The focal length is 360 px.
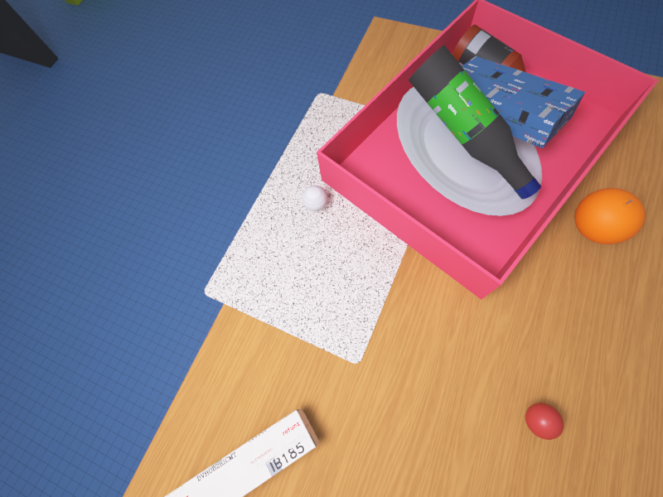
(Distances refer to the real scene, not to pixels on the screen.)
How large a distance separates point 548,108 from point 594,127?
174 millimetres

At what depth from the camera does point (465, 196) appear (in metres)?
0.49

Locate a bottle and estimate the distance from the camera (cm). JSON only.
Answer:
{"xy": [471, 118], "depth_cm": 46.6}

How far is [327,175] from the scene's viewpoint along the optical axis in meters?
0.55

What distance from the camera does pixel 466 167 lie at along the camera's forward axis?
20.76 inches

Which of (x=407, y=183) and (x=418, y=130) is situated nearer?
(x=418, y=130)

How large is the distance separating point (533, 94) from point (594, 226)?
7.74 inches

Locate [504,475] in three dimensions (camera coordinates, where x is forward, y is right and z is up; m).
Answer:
(0.419, 0.202, -0.265)

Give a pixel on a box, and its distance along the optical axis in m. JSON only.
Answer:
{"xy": [525, 99], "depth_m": 0.484}

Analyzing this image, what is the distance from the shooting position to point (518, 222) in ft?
1.73

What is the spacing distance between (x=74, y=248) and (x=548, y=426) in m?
1.61

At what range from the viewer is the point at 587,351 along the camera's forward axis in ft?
1.51

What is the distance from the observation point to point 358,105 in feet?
2.08

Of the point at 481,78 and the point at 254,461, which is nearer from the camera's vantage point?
the point at 254,461

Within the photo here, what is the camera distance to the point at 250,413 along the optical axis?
1.525 feet

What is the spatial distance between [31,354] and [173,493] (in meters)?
1.23

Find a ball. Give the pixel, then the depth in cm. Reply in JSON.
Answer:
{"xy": [544, 421], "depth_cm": 40.3}

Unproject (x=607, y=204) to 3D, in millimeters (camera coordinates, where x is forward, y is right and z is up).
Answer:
(461, 355, 57)

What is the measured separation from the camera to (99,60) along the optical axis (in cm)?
178.2

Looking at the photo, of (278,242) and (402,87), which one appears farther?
(402,87)
